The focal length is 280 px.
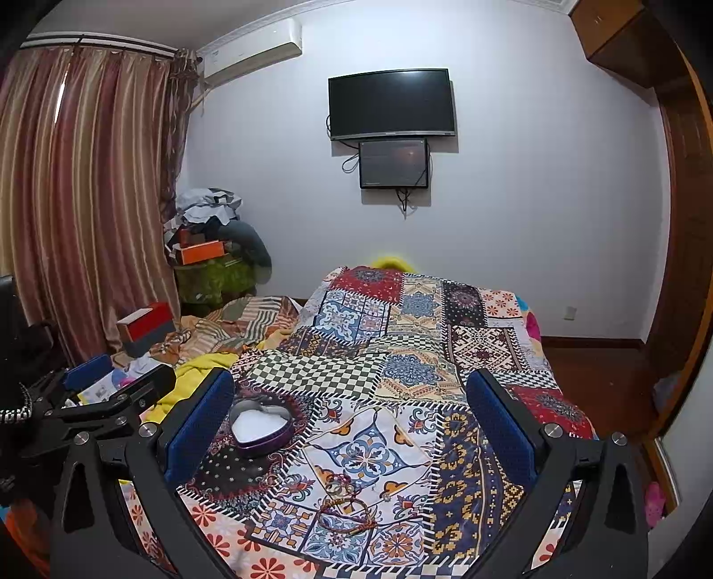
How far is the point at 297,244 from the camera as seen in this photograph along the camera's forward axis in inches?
72.70

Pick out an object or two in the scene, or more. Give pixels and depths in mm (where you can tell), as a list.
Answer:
- bracelets [343,515]
- tin [261,426]: 371 mm

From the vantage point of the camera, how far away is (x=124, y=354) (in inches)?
41.00

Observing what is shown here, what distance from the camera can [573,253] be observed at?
50.36 inches

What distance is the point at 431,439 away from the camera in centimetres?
35.5

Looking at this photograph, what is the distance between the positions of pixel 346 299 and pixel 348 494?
2.123 feet

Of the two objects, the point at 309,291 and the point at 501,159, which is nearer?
the point at 501,159

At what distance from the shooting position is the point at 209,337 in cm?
96.8

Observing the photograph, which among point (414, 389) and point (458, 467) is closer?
point (458, 467)

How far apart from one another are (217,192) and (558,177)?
220.1 centimetres

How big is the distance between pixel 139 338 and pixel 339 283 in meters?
0.97

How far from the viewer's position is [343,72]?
1341 millimetres

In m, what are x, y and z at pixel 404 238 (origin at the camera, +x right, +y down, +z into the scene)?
(0.347, -0.344, 1.620)

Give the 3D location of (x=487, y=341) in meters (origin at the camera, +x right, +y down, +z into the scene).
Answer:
(0.404, 0.134, 0.717)

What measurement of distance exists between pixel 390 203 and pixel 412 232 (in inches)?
8.70

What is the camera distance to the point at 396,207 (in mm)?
1568

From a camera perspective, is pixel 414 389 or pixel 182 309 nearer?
pixel 414 389

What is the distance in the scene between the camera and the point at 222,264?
1654 mm
